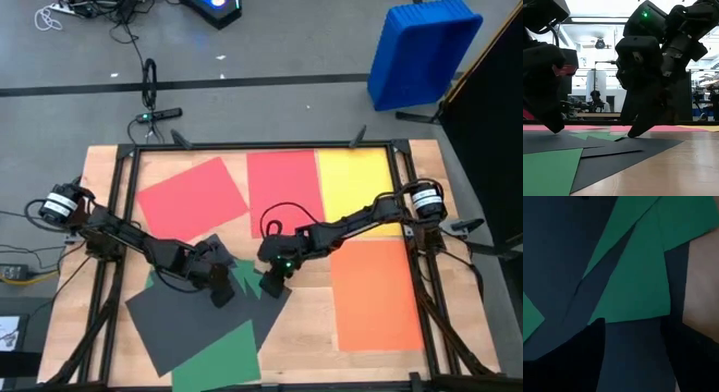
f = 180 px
How far is the spot at pixel (x=588, y=232) from where the picture was taken? Roughly is fine. Don't use digits.
six inches
Would you say the spot at pixel (x=716, y=336) sits under 8.8 inches away from the camera?
yep
Find the real distance, not the image one, between the flat dark grey sheet near (x=632, y=359) and the spot at pixel (x=699, y=269). Roughly is fine. Don't use digits.
three inches
Please determine how far apart the spot at pixel (x=642, y=347) and the spot at pixel (x=588, y=232) are. Roughly is fine. Don't use digits.
four inches
what's the real distance the spot at pixel (x=525, y=315) to the spot at pixel (x=664, y=234)
Roughly is fine. Don't use digits.
seven inches
In this picture, how far from the camera is the flat dark grey sheet near (x=632, y=359)? Roughly is fine. Don't use digits.
five inches
Which of the two, the spot at pixel (x=642, y=347) or the spot at pixel (x=582, y=306), is further from the camera?
the spot at pixel (x=582, y=306)
Camera-to-spot at pixel (x=664, y=234) range? Roughly is fine. Don't use digits.
four inches
